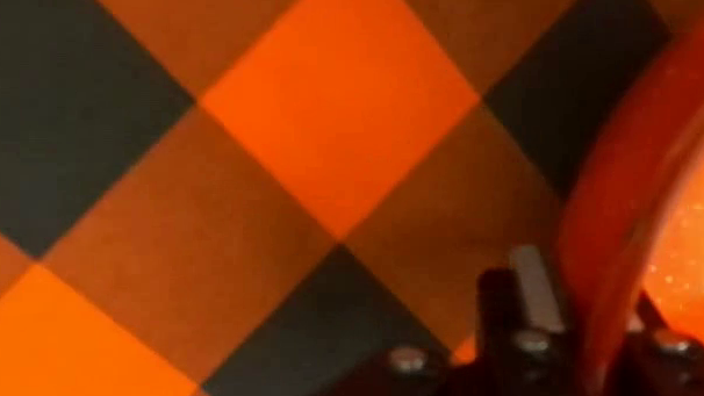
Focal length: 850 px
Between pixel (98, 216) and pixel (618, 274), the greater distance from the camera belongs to pixel (98, 216).
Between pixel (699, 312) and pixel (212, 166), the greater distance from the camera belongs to pixel (699, 312).
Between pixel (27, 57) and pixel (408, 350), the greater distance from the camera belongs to pixel (27, 57).
